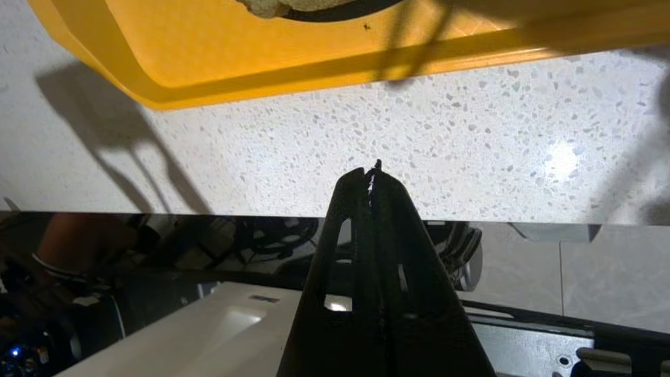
Judging by eye, the spot at pixel column 542, row 207 is 24.3 centimeters from the camera.
Seen from the camera, the spot at pixel column 57, row 278 lies at a depth of 90.1 centimeters.
The spot at pixel column 261, row 108 lies at roughly 29.1 centimeters from the camera.
Relative to the camera, the spot at pixel column 20, row 140 sits at a depth of 46.8 centimeters.
From the lens, the spot at pixel column 350, row 38 is about 23.1 centimeters away.
Between the spot at pixel column 282, row 290 and the spot at pixel column 482, row 113, the more distant from the lens is the spot at pixel column 282, row 290.
